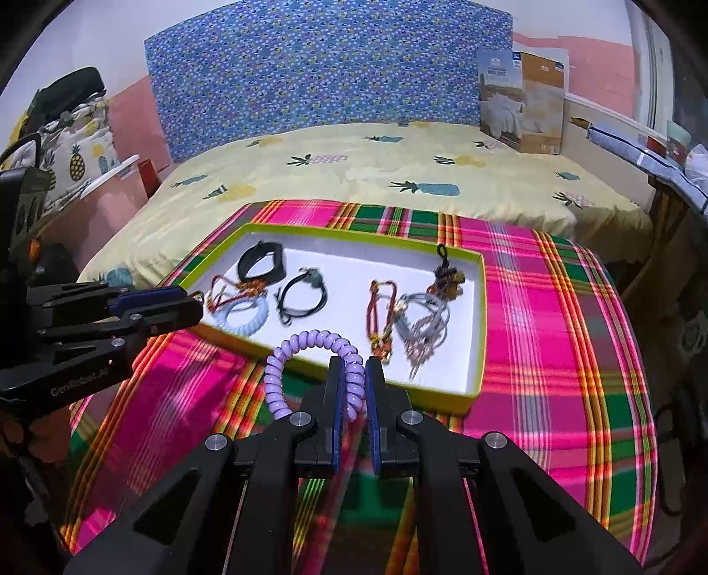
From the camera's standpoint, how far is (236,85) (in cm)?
93.4

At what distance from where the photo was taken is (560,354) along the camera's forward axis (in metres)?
0.186

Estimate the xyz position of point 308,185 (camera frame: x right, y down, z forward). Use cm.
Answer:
(-11.3, -28.3, 65.0)

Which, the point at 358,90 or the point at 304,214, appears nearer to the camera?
the point at 304,214

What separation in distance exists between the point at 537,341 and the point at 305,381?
202 mm

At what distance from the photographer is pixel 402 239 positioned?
0.263 meters

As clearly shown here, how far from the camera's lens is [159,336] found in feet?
0.761

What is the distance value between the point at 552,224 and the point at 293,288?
62.0 centimetres

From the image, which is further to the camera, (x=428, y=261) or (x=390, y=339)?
(x=428, y=261)

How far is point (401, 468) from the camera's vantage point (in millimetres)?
65

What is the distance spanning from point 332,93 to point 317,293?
4.159 ft

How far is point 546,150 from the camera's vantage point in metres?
0.935

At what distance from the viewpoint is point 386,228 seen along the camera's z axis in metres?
0.337

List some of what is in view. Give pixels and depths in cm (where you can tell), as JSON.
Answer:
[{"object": "bed", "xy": [354, 177], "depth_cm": 67.6}, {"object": "lilac coil bracelet", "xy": [310, 354]}, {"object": "plaid cloth", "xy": [553, 354], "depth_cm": 18.7}]

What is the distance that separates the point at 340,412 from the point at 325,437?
0.53 inches

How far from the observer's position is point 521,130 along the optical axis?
886 millimetres

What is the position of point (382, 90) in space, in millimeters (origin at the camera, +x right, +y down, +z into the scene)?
(152, -1025, 1061)
